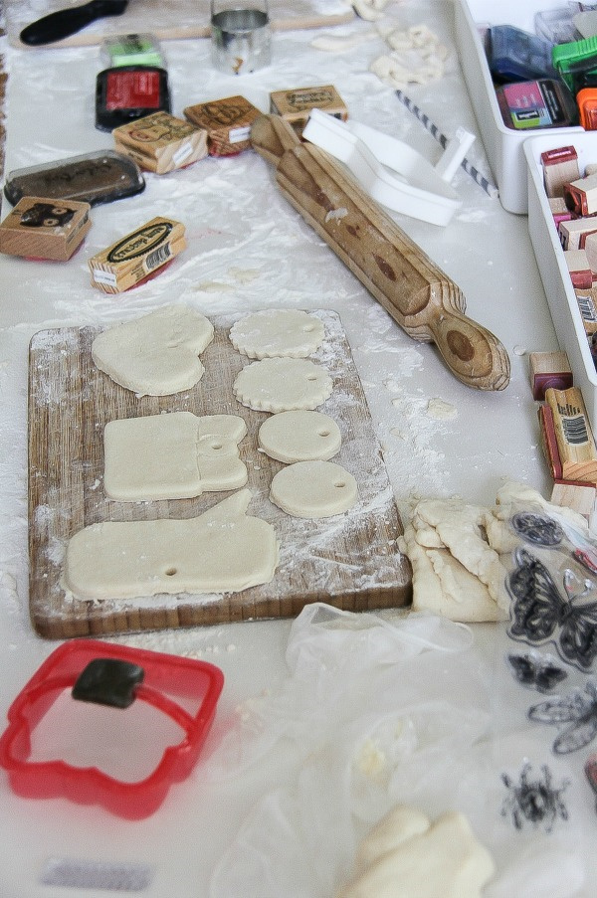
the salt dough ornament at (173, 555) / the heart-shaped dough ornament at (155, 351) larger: the salt dough ornament
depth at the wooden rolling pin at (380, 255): 116 cm
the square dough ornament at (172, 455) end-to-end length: 9 cm
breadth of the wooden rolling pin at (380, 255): 5 cm
